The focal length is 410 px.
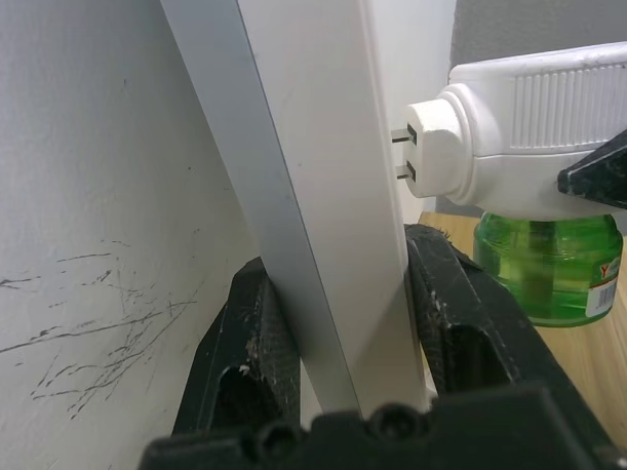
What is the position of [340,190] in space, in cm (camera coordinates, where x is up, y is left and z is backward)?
(0.8, -0.5, -6.8)

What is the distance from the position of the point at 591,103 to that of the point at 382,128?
6.1 centimetres

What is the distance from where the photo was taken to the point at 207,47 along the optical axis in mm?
62

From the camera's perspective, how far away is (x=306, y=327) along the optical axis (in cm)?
8.2

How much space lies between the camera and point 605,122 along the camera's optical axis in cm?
9.4

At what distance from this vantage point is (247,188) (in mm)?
71

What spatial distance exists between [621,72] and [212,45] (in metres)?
0.090

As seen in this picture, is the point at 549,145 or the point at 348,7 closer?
the point at 348,7

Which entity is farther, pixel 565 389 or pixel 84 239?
pixel 84 239

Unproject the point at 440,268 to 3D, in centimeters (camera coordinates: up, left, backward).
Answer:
(-0.6, -2.3, -7.2)

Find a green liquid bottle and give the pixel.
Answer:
(547,266)

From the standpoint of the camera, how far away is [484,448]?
51 mm

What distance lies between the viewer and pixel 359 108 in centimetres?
6.5

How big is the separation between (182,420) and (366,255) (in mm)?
40

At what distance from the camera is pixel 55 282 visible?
0.303ft

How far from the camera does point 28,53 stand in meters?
0.084

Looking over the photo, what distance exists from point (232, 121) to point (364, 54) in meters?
0.024
